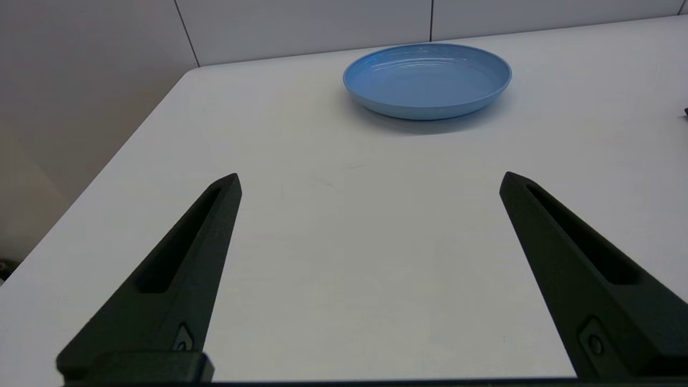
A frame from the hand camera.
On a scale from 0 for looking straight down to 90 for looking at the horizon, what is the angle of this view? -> 50 degrees
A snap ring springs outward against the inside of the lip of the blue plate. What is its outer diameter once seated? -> 188 mm
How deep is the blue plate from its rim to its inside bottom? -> 21 mm
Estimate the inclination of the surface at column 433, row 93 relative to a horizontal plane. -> 1 degree
